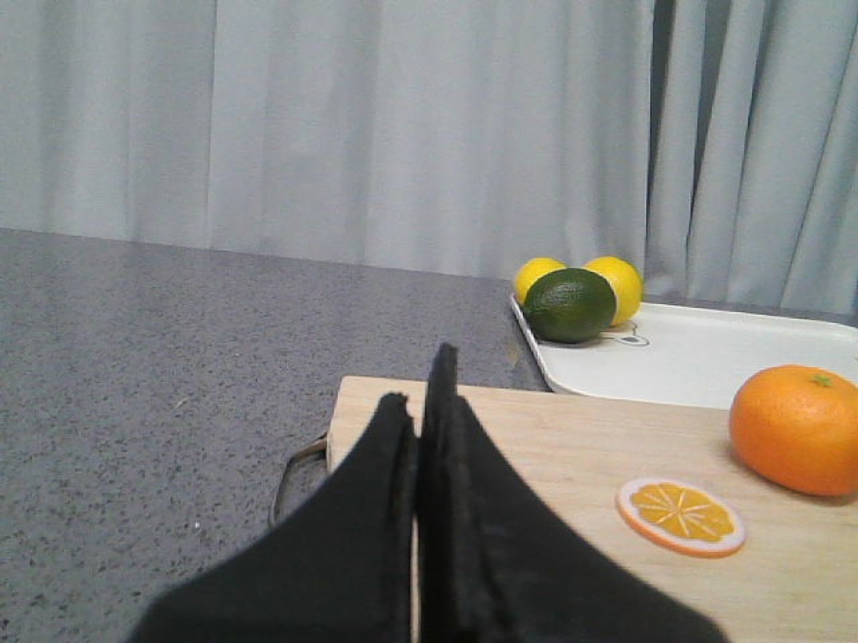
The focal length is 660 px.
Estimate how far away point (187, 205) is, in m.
0.757
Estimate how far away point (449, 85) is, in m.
0.734
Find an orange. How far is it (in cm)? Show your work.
Location: (794, 414)
Opposite edges: (793, 365), (793, 489)
Apparent span = 489 - 365 = 124 px
True span ≈ 6.7 cm
Distance from the camera = focal length × true span / apparent span = 660 × 6.7 / 124 = 35.7 cm
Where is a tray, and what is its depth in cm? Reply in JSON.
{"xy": [680, 355], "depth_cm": 59.0}
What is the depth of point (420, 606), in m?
0.094
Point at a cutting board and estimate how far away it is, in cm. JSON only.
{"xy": [787, 588], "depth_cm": 27.3}
